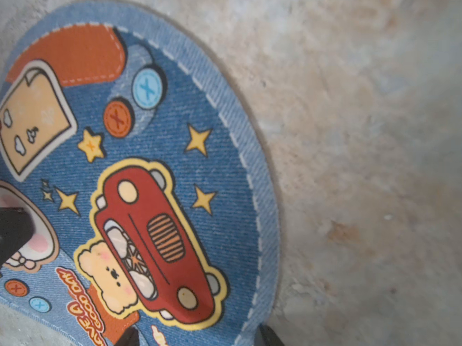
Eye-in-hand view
**Question:** Measured only along the gripper's pointing direction, how far away from the fingertips is the blue cartoon coaster at pixel (124, 152)?
**Answer:** roughly 3.3 centimetres

**Question:** What would it take, sideways and vertically, for the arm to point at the blue cartoon coaster at pixel (124, 152)?
**Answer:** left by 3.2 centimetres and up by 6.1 centimetres

